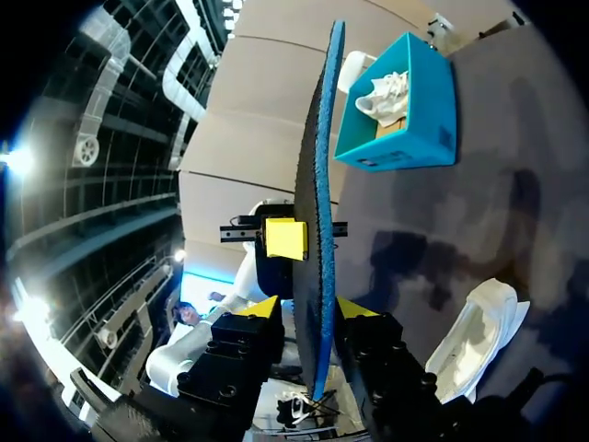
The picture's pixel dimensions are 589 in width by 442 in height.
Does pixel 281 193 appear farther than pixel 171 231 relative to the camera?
No

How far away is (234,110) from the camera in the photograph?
145.0 centimetres

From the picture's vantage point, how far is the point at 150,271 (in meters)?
4.67

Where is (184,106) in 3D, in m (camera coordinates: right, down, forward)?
(-3.767, -3.674, 4.190)

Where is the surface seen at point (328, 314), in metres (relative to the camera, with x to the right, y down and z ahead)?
(0.008, 0.032, 0.066)

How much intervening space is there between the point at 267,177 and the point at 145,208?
17.829ft

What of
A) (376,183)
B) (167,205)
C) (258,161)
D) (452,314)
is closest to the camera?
(452,314)

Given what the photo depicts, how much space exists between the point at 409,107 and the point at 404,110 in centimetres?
21.2

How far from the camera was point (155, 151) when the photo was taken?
406.1cm

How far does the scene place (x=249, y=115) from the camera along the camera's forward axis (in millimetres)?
1485

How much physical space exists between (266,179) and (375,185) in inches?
43.55

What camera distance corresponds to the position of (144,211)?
429.0cm

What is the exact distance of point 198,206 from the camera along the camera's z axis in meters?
1.54

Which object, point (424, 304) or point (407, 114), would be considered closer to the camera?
point (407, 114)

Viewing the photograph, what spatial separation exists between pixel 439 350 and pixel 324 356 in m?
0.21

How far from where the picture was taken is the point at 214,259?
1.86 meters

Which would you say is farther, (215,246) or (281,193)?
(215,246)

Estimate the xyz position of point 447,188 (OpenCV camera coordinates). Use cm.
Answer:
(27.6, -7.5, 30.4)

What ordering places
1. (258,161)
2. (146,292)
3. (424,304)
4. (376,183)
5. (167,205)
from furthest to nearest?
(167,205), (146,292), (258,161), (376,183), (424,304)

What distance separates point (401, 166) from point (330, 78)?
0.44m

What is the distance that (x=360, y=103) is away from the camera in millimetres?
497

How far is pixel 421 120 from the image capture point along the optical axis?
0.824 feet

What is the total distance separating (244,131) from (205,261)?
1361 millimetres
